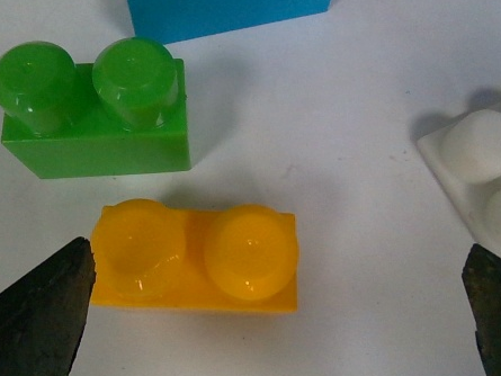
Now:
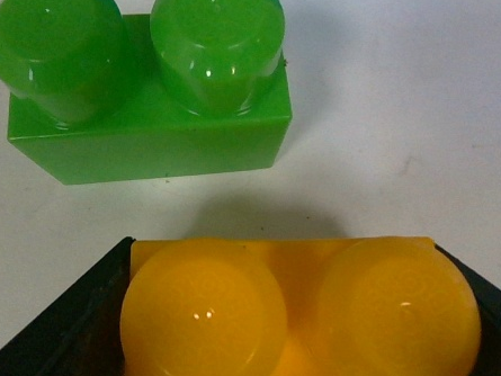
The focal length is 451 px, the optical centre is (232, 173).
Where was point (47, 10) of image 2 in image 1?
[28, 63]
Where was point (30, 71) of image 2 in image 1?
[17, 99]
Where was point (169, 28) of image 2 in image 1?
[103, 75]
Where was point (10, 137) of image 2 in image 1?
[3, 141]
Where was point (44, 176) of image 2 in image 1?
[26, 172]
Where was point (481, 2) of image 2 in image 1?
[355, 55]
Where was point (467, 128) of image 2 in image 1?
[336, 146]
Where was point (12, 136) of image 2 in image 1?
[4, 140]
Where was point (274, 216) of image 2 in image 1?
[189, 204]
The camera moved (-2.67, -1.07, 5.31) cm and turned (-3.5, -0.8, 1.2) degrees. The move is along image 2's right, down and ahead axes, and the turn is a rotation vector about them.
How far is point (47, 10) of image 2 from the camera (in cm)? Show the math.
In image 1: (28, 63)
Lens distortion: small
Corrected for the turn = (28, 63) rotated by (3.5, 0.8, -1.2) degrees = (30, 38)
Shift in y = 38 - 10 = 28 px
Pixels from centre = 38 - 173 = -135 px
Depth = (focal length * move down - pixels from centre * move ahead) / shift = (451 * (-1.07) - (-135) * 5.31) / 28 = (-482.57 - (-716.85)) / 28 = 234.28 / 28 = 8.4 cm
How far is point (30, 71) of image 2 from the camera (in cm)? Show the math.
In image 1: (17, 99)
Lens distortion: small
Corrected for the turn = (17, 99) rotated by (3.5, 0.8, -1.2) degrees = (20, 75)
Shift in x = 20 - 30 = -10 px
Pixels from centre = 20 - 232 = -212 px
Depth = (focal length * move right - pixels from centre * move ahead) / shift = (451 * (-2.67) - (-212) * 5.31) / (-10) = (-1204.17 - (-1125.72)) / (-10) = -78.45 / (-10) = 7.8 cm
